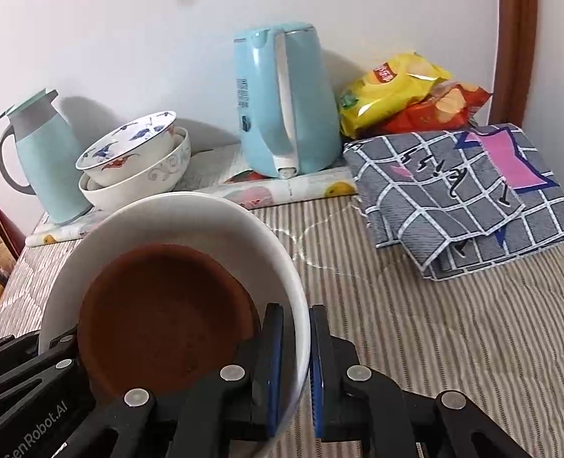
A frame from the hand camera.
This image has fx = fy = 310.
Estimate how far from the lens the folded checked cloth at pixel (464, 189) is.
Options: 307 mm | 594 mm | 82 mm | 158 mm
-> 307 mm
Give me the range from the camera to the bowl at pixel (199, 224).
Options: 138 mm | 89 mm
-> 138 mm
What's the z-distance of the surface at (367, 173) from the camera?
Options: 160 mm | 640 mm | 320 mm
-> 320 mm
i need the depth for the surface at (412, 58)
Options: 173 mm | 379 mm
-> 379 mm
